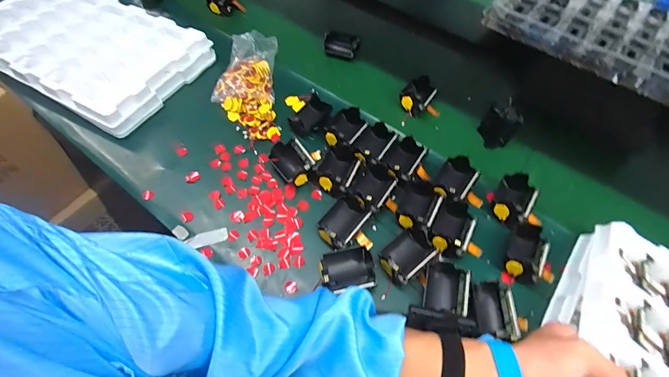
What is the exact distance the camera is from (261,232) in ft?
1.61

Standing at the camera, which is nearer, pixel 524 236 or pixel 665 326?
pixel 665 326

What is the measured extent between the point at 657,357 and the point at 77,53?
968mm

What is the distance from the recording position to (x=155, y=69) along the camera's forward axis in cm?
59.2

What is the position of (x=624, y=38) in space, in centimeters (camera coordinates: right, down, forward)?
(56.9, -29.3, 65.8)

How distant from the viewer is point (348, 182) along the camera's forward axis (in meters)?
0.51

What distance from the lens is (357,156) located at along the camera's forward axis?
20.81 inches

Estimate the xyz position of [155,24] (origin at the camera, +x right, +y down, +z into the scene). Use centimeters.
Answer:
(-36.3, -33.2, 68.1)

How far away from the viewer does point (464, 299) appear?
42.1 centimetres

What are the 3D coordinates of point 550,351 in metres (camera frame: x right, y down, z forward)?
(0.192, 0.145, 0.298)

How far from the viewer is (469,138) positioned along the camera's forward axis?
1.970ft

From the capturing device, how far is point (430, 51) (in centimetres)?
79.6

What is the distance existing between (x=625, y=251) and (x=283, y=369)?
43.6cm

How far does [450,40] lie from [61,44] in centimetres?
79.6

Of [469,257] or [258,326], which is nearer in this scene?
[258,326]

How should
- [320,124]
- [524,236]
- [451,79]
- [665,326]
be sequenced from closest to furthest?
[665,326] < [524,236] < [320,124] < [451,79]

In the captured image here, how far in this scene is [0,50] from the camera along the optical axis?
635mm

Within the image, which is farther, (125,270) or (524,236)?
(524,236)

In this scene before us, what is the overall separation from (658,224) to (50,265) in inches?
29.52

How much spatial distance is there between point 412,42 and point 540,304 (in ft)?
2.01

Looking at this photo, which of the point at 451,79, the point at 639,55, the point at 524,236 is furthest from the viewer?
the point at 451,79

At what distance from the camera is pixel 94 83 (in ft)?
1.93

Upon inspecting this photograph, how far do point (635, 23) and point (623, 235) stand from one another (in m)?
0.53
